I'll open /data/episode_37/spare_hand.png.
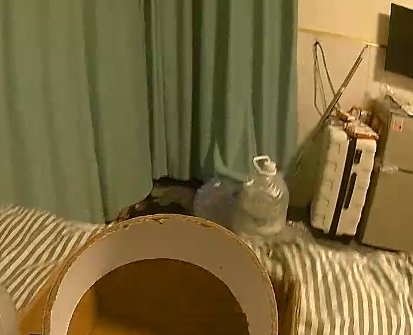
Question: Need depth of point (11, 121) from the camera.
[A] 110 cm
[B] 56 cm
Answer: A

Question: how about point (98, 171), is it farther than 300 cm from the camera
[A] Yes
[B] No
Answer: B

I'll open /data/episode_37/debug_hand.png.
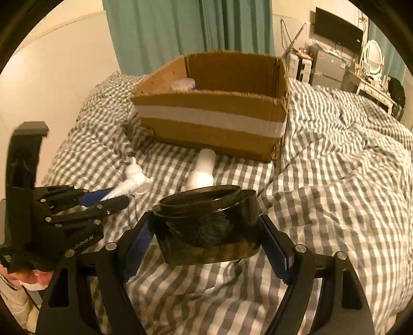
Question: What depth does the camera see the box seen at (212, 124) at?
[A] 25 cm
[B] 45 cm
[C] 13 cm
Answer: A

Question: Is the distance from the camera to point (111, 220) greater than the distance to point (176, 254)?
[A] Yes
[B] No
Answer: A

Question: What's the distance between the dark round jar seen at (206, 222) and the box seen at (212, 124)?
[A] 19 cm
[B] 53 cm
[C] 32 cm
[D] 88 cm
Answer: A

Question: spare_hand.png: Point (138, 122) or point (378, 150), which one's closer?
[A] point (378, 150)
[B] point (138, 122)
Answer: A

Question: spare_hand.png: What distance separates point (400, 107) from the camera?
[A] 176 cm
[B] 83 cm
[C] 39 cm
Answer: A

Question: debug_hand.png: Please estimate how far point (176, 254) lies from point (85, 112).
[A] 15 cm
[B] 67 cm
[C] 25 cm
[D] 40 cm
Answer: B

